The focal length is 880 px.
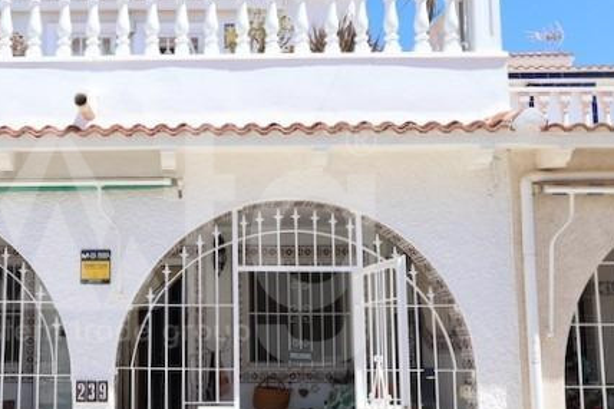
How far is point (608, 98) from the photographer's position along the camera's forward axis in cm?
788

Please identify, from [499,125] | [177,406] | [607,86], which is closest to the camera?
[499,125]

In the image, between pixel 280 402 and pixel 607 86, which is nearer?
pixel 607 86

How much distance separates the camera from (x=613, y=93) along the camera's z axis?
787 cm

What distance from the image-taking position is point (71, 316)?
21.3 feet

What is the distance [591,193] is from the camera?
7.14m

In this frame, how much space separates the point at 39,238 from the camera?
6559mm

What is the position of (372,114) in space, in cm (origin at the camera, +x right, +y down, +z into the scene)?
(51, -73, 744)

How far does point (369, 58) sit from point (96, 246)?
2.74 metres

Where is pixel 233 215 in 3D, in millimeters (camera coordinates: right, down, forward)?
(-580, 89, 6849)

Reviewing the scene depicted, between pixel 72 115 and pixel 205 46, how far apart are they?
1.27 meters

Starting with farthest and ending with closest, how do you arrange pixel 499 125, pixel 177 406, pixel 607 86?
pixel 177 406, pixel 607 86, pixel 499 125

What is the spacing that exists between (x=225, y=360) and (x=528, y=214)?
200 inches

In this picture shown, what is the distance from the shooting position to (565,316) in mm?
7070

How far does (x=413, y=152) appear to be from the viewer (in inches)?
277

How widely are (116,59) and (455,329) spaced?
3.49 metres

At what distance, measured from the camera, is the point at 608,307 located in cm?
1210

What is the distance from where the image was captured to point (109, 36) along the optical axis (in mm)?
8530

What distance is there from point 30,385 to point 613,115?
21.8 feet

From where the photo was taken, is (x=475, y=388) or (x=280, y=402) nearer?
(x=475, y=388)

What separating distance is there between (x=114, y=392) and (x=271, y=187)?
1.99 meters

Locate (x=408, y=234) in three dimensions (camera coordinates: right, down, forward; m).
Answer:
(0.75, 0.24, 6.98)

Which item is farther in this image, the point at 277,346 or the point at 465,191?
the point at 277,346
